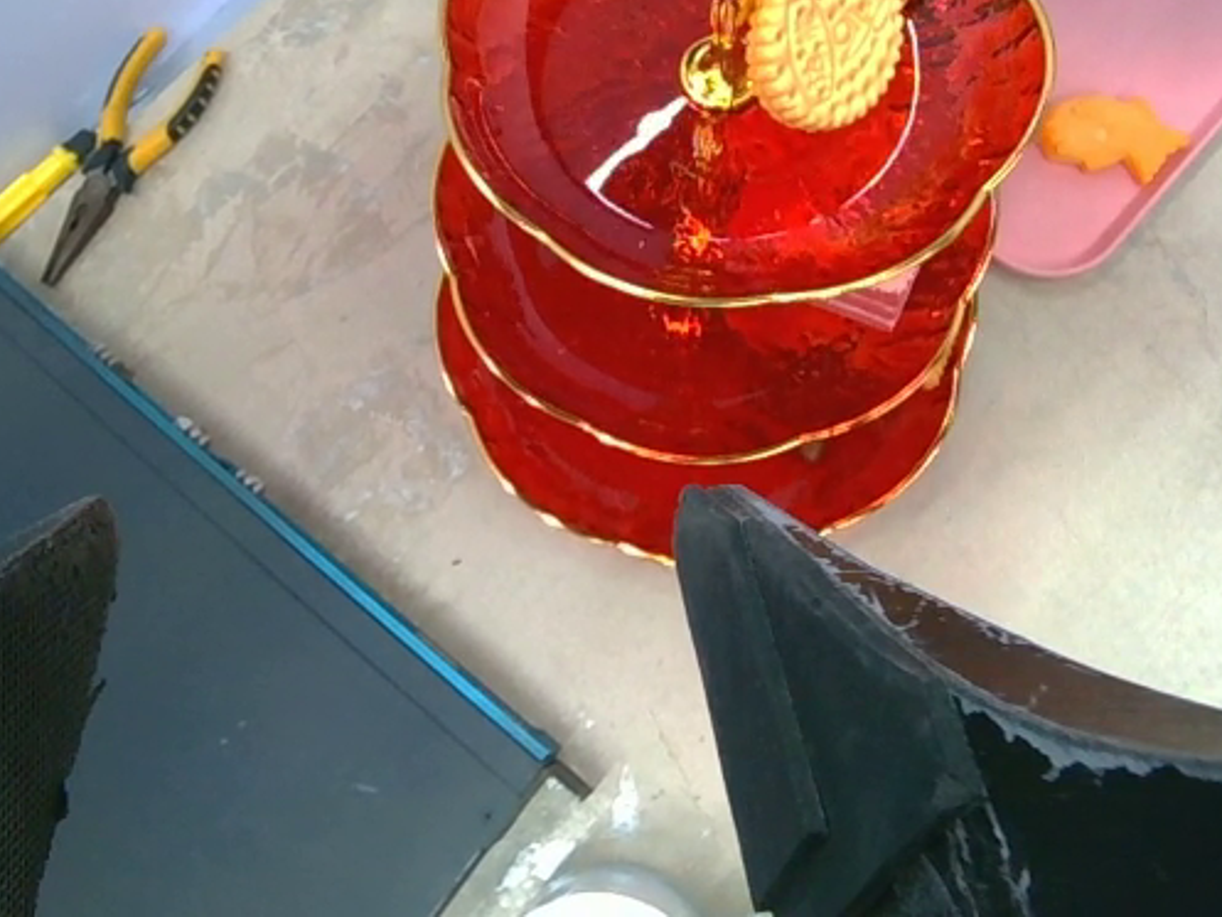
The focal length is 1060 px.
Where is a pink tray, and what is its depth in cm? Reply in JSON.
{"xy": [1129, 13], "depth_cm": 50.9}
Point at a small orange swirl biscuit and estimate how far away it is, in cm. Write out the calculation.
Pixel: (824, 20)
Opposite edges: (748, 36), (901, 36)
Apparent size = 901 − 748 = 153 px
Real size ≈ 4.1 cm
Distance = focal length × real size ÷ apparent size = 1060 × 4.1 ÷ 153 = 28.4 cm
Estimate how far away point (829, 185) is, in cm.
27.7
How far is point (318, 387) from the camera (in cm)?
53.9
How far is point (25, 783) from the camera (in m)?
0.11
